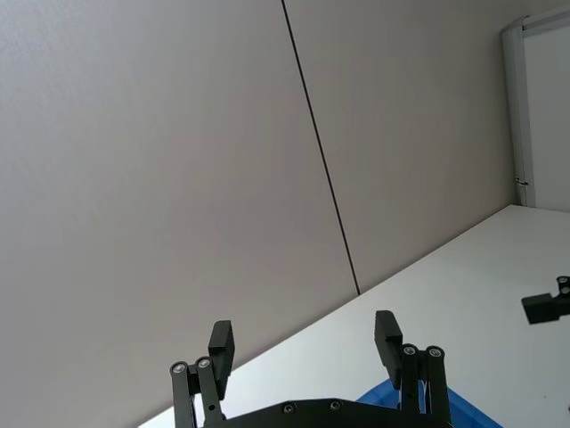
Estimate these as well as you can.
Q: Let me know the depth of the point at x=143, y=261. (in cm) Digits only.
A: 44.4
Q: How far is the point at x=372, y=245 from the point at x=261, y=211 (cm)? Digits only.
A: 22.1
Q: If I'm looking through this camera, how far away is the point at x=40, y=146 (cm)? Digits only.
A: 37.8
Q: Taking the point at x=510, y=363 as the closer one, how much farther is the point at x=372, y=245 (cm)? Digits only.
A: 21.6
